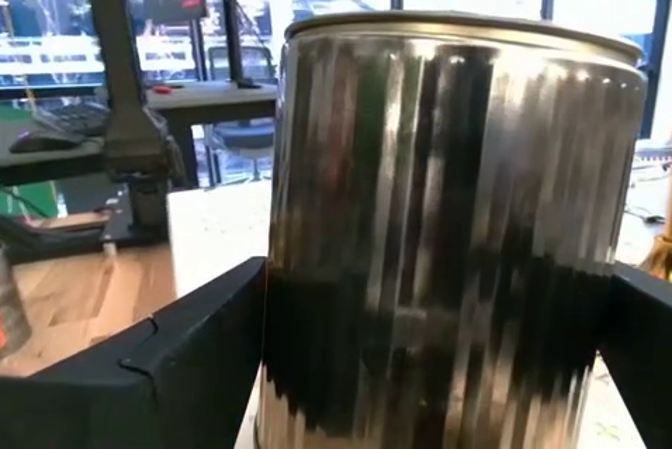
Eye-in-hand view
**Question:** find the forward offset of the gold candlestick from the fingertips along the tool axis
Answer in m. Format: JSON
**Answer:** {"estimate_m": 0.05}

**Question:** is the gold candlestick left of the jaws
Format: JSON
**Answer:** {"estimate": false}

